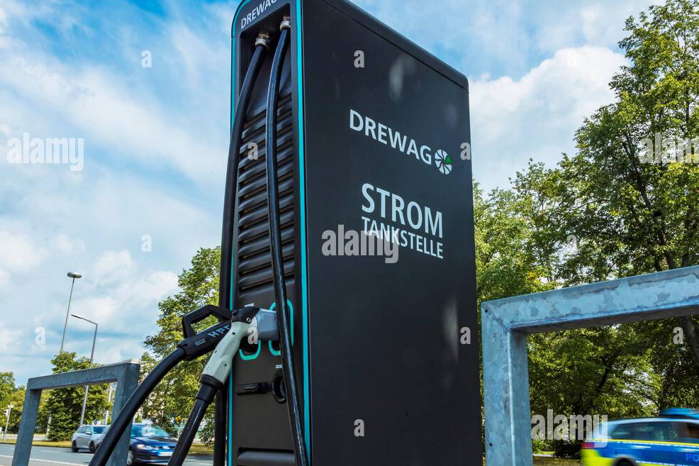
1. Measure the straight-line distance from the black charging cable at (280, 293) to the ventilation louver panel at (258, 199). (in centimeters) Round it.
48 cm
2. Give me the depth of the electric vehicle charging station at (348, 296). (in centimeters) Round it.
It's about 249 cm away.
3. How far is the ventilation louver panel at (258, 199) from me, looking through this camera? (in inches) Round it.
108 in, roughly.
